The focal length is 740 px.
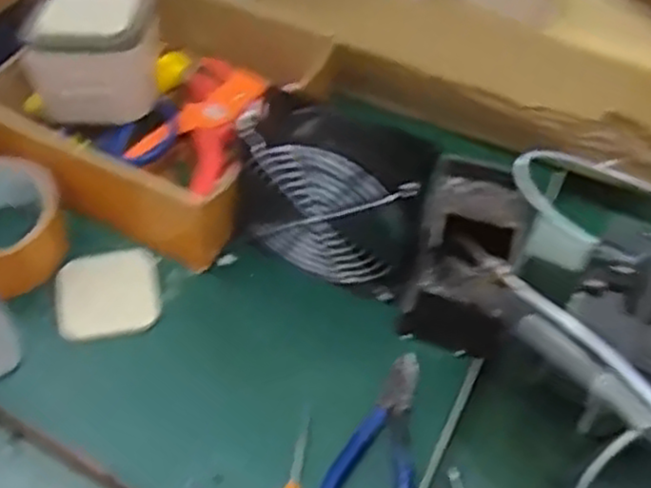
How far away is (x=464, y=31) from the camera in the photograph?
74.1 centimetres

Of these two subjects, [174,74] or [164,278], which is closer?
[164,278]

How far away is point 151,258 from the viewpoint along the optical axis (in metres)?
0.51

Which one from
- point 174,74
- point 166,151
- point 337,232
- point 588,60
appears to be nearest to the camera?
point 337,232

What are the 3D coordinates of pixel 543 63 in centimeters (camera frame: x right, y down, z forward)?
(20.5, -17.2, 72.8)

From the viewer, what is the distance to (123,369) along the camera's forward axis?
0.47 meters

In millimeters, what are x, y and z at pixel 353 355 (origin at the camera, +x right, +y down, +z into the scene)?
(17, 71, 474)

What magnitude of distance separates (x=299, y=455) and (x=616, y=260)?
0.666ft

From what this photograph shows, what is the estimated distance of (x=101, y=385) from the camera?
1.524ft

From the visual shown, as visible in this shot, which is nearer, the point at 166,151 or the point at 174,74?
the point at 166,151

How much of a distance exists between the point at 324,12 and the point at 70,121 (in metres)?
0.34

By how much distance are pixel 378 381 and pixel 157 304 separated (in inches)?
6.11

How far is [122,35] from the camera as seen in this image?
513 millimetres

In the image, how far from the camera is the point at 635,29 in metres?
0.69

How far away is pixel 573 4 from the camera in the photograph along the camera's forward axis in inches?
27.58

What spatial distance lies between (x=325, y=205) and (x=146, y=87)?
189mm

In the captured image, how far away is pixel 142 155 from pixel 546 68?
0.41 meters

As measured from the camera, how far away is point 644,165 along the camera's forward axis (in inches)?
22.17

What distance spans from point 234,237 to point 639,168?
0.977 feet

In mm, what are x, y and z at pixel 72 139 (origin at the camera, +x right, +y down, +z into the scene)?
(-192, -80, 543)

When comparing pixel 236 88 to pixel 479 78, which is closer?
pixel 236 88

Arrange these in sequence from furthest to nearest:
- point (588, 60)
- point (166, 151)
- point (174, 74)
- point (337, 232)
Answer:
point (588, 60) > point (174, 74) > point (166, 151) > point (337, 232)

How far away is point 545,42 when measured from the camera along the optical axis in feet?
2.36
